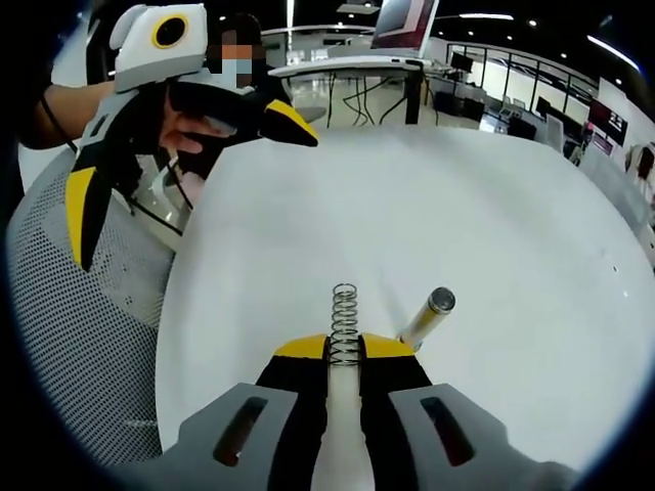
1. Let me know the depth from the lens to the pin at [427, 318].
roughly 8.4cm
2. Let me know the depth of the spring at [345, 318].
roughly 13.1cm
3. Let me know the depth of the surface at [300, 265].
roughly 16.6cm
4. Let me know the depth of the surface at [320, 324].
roughly 13.2cm
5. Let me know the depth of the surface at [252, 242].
roughly 18.5cm
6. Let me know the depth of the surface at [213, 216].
roughly 21.6cm
